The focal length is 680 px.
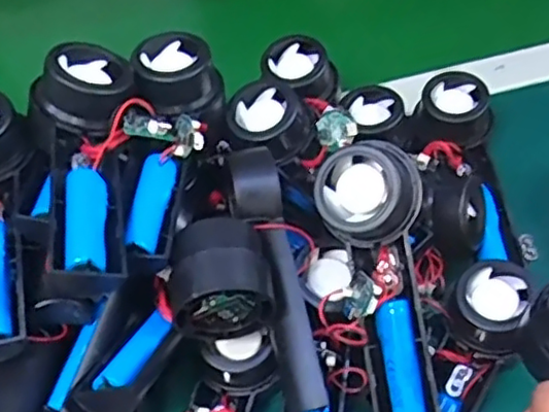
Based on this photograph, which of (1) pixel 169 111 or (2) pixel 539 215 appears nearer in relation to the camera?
(1) pixel 169 111

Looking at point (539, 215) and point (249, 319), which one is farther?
point (539, 215)

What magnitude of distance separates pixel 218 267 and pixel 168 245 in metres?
0.033

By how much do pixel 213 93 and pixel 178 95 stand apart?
25mm

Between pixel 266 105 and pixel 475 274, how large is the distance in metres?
0.171

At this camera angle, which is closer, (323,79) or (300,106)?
(300,106)

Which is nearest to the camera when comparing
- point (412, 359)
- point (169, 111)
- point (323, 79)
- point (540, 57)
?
point (412, 359)

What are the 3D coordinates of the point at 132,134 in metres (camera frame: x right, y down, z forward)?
(-0.078, -0.039, 0.383)

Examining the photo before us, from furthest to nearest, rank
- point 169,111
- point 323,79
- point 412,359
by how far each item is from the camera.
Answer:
point 323,79 → point 169,111 → point 412,359

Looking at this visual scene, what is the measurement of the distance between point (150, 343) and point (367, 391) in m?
0.123

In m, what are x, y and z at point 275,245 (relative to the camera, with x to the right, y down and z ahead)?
(0.001, 0.022, 0.380)

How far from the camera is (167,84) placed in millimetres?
413

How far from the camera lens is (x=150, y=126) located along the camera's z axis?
385mm

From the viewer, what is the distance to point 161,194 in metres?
0.385

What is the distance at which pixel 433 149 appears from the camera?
481 mm

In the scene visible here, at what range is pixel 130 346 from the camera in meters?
0.354

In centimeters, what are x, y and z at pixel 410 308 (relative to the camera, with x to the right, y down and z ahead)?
(7.4, 5.6, 36.3)

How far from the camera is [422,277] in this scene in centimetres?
41.5

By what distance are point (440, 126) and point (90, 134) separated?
0.781 feet

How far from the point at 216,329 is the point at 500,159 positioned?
0.853ft

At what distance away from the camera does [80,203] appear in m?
0.357

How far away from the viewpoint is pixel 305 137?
45.1 centimetres

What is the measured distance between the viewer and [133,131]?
0.382 metres
